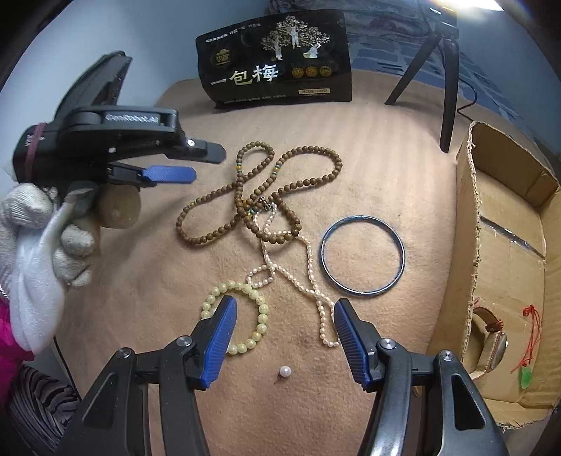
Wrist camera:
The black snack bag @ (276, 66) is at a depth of 237 mm.
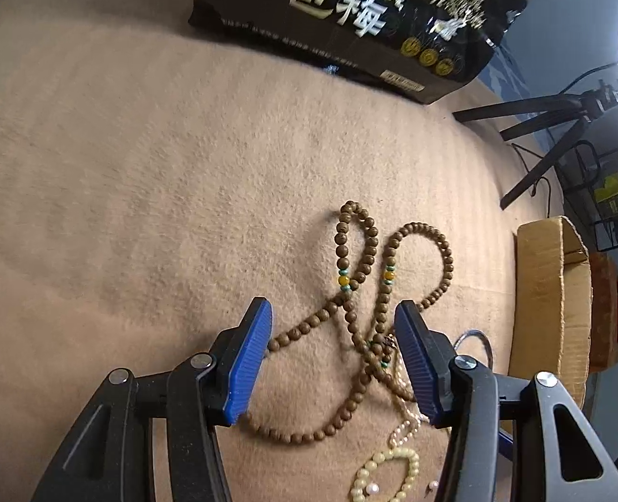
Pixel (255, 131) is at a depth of 160 mm.
